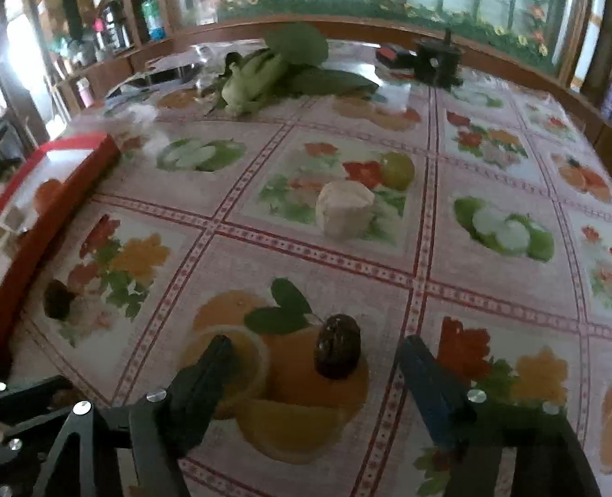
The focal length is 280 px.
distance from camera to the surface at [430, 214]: 16 centimeters
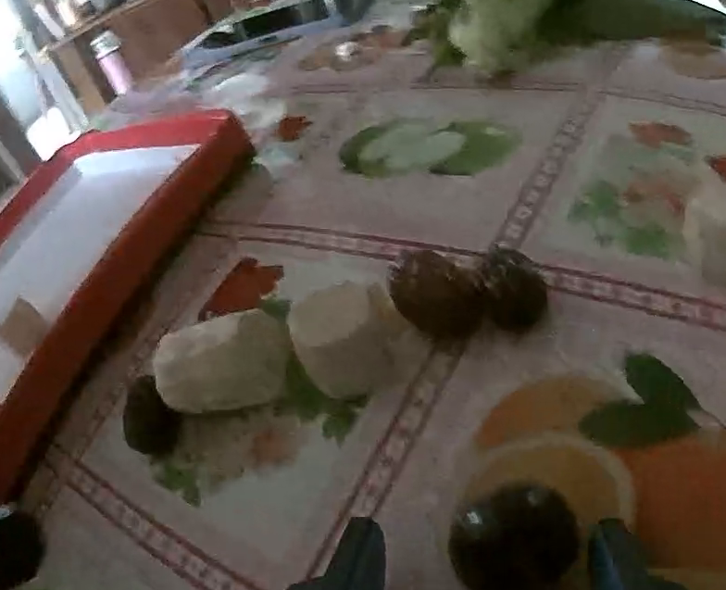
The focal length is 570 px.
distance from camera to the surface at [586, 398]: 14 centimeters
